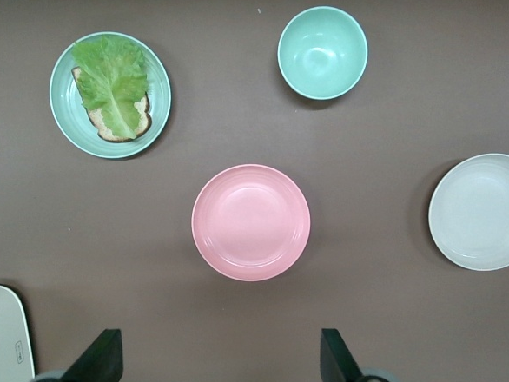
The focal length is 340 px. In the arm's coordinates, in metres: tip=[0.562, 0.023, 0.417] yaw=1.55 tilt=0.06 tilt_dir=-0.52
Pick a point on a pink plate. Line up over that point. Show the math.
Pink plate: at (251, 214)
Spot straight below the gripper: (245, 210)
Gap right in the image ≈ 0.010 m
Gap up in the image ≈ -0.008 m
Image right, in the arm's axes = (cos(yaw), sin(yaw)) = (cos(1.55), sin(1.55)) = (0.021, 1.000)
Image up, in the arm's axes = (-sin(yaw), cos(yaw)) = (-1.000, 0.021)
Move = gap right × image right + gap up × image up = 0.010 × (0.021, 1.000) + (-0.008) × (-1.000, 0.021) = (0.008, 0.010) m
Goal = tip + move = (0.562, 0.023) + (0.008, 0.010) = (0.570, 0.033) m
Length of the move = √(0.008² + 0.010²) = 0.013 m
Already lined up (within 0.02 m)? 0.013 < 0.02, so yes
